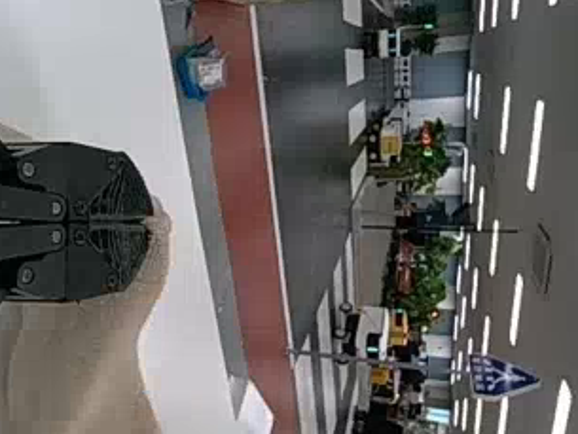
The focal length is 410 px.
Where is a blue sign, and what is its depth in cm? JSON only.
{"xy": [501, 379], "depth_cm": 304.5}
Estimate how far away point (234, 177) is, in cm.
290.8
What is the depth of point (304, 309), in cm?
421.5
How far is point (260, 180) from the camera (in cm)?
313.2
